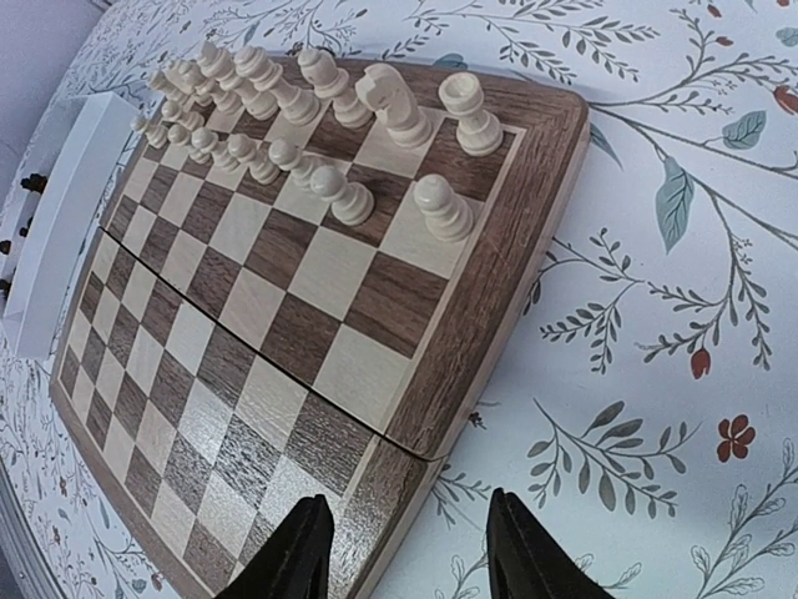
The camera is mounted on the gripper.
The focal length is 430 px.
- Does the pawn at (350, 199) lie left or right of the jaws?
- left
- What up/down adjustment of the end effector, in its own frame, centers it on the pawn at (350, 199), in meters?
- 0.05 meters up
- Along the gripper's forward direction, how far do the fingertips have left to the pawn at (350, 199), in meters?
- 0.09 meters
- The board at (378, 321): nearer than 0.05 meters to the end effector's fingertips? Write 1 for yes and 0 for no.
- 0
